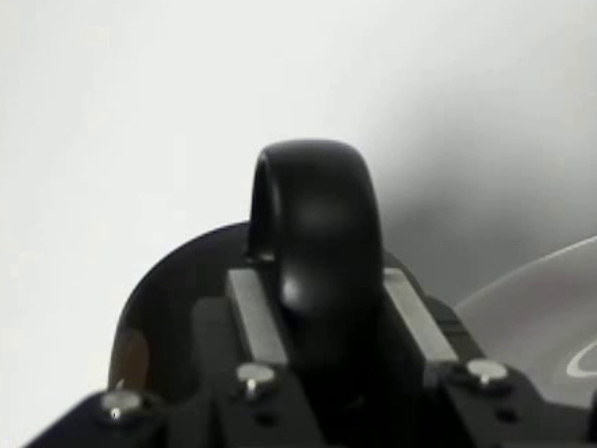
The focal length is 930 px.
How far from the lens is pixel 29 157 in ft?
1.65

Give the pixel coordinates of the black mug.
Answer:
[165, 301]

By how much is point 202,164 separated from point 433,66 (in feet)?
0.38

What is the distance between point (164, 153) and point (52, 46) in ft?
0.40

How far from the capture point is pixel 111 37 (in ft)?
1.57

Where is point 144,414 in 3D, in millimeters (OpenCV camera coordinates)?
(-20, 25, 119)

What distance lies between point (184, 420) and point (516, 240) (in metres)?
0.23

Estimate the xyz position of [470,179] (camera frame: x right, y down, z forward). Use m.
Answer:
(0.060, -0.016, 0.349)

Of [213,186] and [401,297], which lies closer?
[401,297]

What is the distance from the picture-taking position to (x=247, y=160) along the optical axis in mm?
410

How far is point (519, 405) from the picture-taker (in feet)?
0.42

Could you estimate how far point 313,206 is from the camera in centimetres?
16.2

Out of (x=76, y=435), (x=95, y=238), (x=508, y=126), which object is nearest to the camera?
(x=76, y=435)

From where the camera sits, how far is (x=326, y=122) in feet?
1.28

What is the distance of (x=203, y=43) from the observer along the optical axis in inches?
17.32

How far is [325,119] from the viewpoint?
390mm

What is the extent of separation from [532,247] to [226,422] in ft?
0.76

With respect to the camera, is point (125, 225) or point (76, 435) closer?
point (76, 435)
